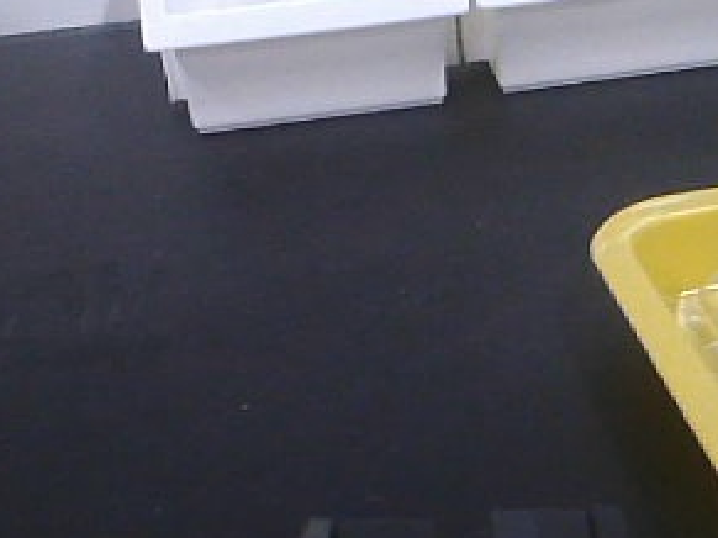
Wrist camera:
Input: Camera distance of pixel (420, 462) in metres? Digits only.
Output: 0.380
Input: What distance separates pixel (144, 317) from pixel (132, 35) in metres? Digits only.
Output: 0.346
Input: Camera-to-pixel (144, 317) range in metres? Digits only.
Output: 0.480
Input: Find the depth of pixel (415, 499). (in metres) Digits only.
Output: 0.365
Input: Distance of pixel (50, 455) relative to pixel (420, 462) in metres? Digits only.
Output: 0.124
